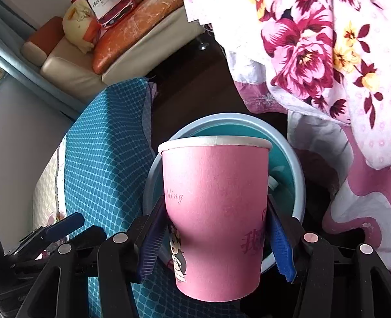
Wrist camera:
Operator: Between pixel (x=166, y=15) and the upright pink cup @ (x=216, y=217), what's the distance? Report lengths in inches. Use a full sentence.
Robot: In the real scene, pixel (x=166, y=15) and the upright pink cup @ (x=216, y=217) are separated by 42.2in, point to point.
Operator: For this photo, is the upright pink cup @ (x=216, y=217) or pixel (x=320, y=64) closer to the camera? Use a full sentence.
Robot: Of the upright pink cup @ (x=216, y=217) and pixel (x=320, y=64), the camera is closer to the upright pink cup @ (x=216, y=217).
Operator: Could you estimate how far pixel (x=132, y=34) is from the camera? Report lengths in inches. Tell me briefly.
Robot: The depth of pixel (x=132, y=34) is 34.0in.
